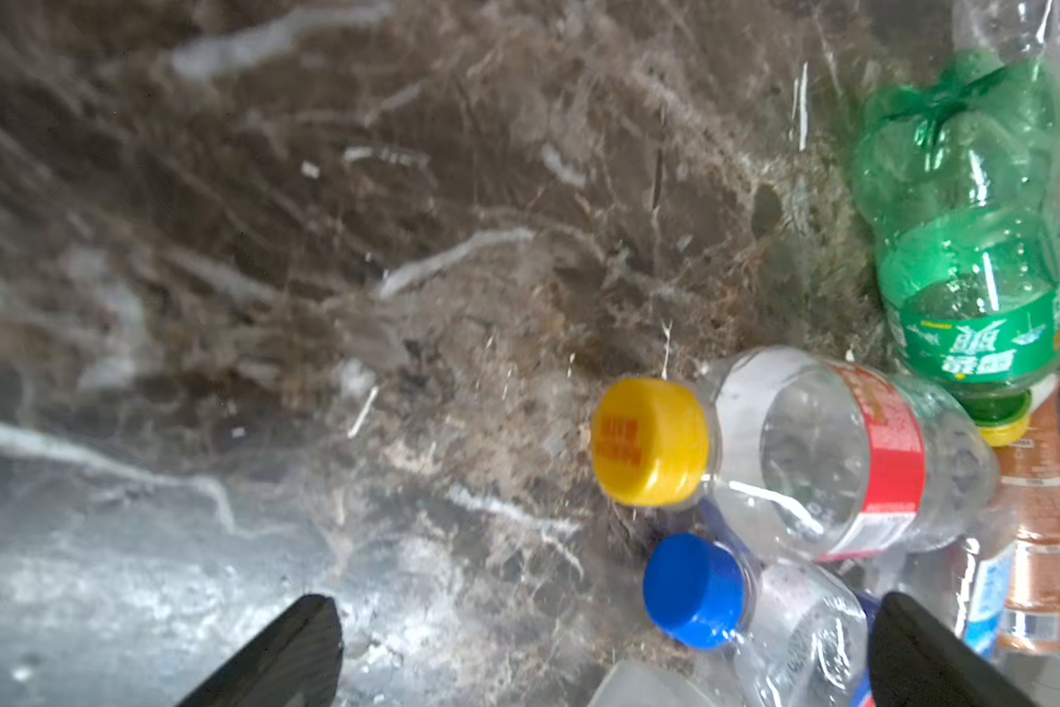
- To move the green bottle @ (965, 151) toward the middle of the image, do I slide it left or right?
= left
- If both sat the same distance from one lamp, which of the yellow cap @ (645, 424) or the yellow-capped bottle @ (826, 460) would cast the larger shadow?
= the yellow-capped bottle
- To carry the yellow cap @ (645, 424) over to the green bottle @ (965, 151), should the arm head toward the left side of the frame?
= no
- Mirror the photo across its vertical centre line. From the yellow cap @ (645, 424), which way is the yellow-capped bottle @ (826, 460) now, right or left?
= left
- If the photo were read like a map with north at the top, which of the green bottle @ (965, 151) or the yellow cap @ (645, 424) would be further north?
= the green bottle
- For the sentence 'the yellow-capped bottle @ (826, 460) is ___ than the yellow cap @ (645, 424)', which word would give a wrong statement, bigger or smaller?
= smaller
